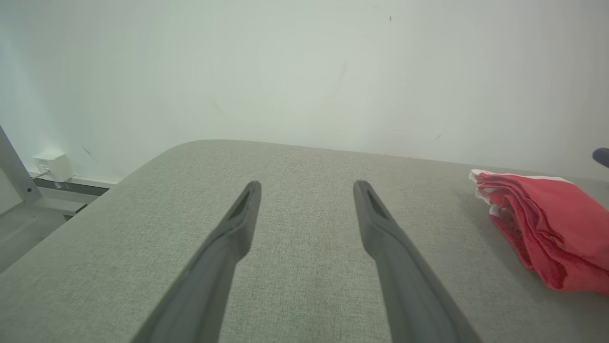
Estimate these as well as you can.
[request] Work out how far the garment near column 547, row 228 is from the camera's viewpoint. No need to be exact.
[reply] 0.20 meters
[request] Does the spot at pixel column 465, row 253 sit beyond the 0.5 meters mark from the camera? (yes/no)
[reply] no
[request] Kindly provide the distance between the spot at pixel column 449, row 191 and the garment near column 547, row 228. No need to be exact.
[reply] 0.14 meters
